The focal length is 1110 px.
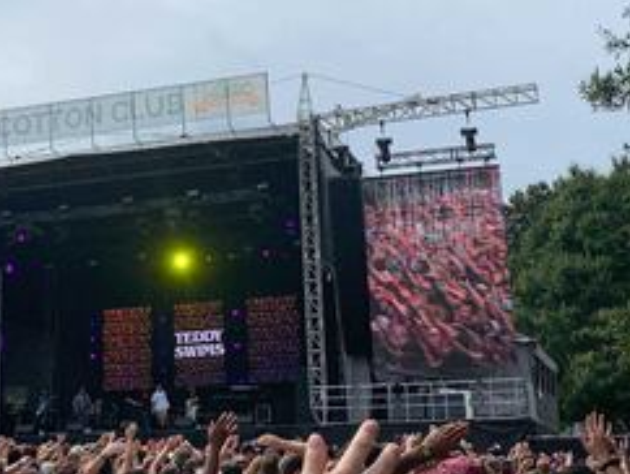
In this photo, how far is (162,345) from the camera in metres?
27.7

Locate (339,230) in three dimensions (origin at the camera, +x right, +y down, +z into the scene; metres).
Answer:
(0.48, -0.14, 23.49)

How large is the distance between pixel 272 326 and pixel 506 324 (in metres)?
6.26

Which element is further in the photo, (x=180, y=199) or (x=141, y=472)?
(x=180, y=199)

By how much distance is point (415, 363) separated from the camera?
2244 centimetres

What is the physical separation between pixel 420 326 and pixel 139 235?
26.7 feet

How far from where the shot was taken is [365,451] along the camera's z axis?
68.9 inches

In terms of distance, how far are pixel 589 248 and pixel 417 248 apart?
23.9 m

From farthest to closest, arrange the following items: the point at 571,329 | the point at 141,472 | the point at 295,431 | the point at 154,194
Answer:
1. the point at 571,329
2. the point at 154,194
3. the point at 295,431
4. the point at 141,472

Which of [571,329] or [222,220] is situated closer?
[222,220]

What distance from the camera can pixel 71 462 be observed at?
30.9 feet

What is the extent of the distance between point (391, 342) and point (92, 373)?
9.67 m

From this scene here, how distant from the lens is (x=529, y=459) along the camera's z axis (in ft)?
40.9

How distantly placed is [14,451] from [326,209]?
1121cm

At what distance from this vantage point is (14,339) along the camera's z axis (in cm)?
3017

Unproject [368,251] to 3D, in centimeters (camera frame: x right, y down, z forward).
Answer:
(104, 28, 2287)

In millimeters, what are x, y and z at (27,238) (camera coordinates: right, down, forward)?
(-7053, 48, 26677)

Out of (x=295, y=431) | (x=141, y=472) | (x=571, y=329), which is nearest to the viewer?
(x=141, y=472)

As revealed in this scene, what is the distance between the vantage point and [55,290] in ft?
95.2

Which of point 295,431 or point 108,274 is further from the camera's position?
point 108,274

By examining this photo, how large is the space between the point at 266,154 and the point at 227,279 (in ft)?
17.5

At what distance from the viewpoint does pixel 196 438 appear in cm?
2305

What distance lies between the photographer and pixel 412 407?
2278cm
